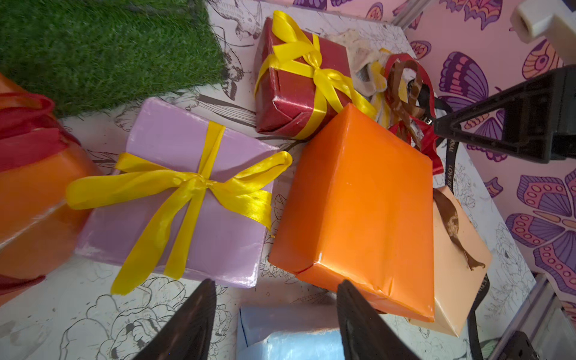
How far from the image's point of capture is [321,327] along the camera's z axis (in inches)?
7.17

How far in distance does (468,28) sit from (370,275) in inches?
27.07

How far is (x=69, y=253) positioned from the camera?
173 mm

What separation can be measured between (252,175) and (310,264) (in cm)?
8.7

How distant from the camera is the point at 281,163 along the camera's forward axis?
206 millimetres

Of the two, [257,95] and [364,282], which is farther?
[257,95]

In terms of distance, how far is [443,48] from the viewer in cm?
56.5

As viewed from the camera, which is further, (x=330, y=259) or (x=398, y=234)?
(x=398, y=234)

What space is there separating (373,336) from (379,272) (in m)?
0.135

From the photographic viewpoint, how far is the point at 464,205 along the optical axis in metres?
0.452

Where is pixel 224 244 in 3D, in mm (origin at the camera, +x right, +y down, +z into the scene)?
(-45, 53, 168)

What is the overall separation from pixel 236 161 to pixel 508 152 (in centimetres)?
24.5

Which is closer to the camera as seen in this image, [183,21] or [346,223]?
[346,223]

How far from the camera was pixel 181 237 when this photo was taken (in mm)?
157

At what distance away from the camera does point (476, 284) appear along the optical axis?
0.963ft

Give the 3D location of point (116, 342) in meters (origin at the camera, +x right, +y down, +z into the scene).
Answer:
(-0.146, 0.141, 0.182)

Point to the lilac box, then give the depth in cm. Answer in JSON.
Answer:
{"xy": [224, 243], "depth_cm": 16.9}

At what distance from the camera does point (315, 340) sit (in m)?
0.172
